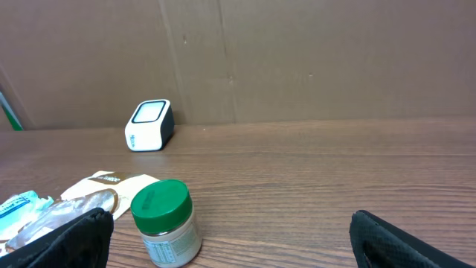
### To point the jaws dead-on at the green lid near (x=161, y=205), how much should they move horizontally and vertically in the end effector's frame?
0.083 metres to the left / 0.110 metres down

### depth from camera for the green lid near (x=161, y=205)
0.263 metres

